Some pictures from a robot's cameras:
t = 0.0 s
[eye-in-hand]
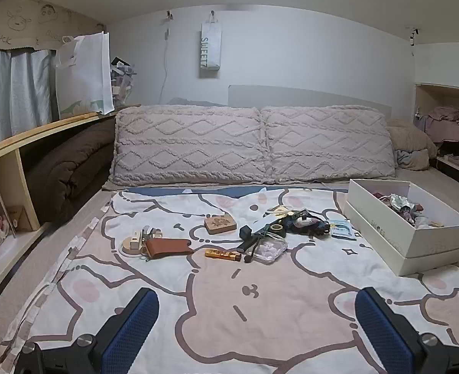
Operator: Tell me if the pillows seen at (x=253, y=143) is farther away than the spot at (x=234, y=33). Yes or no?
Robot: no
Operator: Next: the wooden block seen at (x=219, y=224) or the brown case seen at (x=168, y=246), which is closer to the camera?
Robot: the brown case
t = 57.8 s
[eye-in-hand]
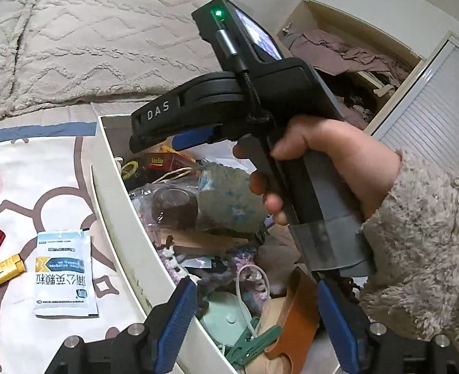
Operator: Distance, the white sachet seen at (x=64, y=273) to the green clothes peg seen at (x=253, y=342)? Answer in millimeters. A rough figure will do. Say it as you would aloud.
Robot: one hundred eighty-nine millimetres
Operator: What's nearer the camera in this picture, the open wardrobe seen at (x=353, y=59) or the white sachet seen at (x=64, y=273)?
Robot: the white sachet
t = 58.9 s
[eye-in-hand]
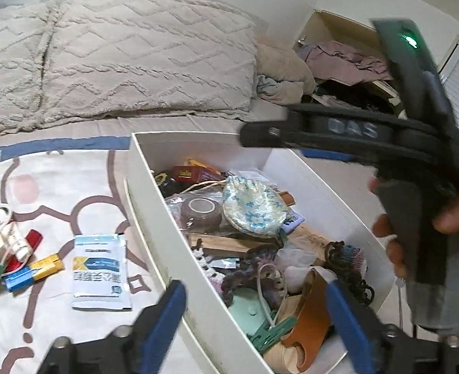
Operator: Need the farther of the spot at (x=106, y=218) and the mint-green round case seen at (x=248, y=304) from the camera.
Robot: the spot at (x=106, y=218)
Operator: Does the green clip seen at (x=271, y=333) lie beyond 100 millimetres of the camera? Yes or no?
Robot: yes
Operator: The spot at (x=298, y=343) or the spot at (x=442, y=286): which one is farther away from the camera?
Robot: the spot at (x=298, y=343)
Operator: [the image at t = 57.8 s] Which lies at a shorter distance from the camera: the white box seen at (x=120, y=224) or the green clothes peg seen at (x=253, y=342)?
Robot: the green clothes peg
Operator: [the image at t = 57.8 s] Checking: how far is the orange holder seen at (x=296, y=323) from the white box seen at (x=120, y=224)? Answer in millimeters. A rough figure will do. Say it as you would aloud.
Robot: one hundred sixty-nine millimetres
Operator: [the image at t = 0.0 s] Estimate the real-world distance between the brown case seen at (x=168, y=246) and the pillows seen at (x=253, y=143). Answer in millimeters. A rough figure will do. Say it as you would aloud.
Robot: six hundred thirty-four millimetres
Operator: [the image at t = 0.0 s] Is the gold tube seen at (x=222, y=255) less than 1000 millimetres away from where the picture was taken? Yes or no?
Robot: yes
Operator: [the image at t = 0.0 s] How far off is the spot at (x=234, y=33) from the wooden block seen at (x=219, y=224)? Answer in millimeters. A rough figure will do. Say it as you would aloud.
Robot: one thousand two hundred thirty-four millimetres
